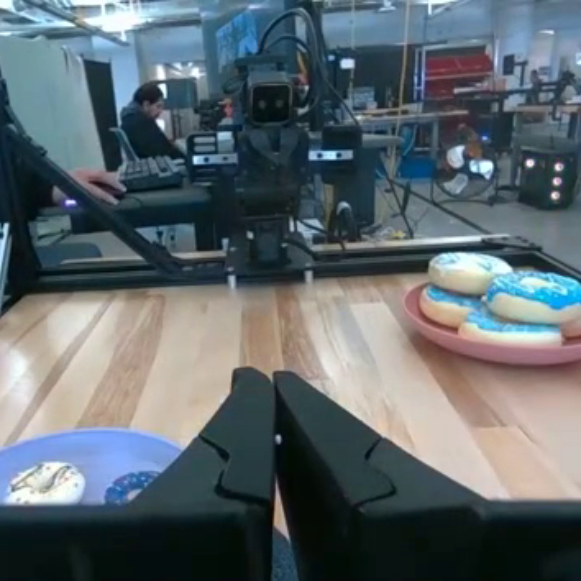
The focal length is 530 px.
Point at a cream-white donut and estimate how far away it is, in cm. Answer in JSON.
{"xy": [465, 271], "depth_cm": 52.7}
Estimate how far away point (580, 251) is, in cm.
298.0
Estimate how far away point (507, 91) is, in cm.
367.4
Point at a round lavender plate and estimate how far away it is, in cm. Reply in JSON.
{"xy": [110, 452], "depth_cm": 37.3}
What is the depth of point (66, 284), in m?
0.78
